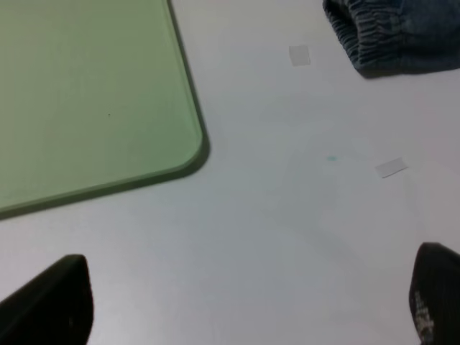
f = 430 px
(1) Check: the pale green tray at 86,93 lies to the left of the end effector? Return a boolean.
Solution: true
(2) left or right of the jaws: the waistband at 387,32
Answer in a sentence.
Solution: The lateral correction needed for the waistband at 387,32 is to the right.
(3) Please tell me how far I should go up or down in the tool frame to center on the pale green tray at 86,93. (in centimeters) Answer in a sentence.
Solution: On the wrist cam picture, the pale green tray at 86,93 is away from where the fingers aim, vertically, by 0.1cm up.
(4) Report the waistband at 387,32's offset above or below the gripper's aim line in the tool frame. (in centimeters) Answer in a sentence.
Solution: In the end effector frame, the vertical misalignment between the approach axis and the waistband at 387,32 is 4.4cm up.
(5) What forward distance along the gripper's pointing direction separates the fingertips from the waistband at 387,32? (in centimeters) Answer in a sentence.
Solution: Looking down the gripper's axis, the fingertips are behind the waistband at 387,32 by 24.5cm.
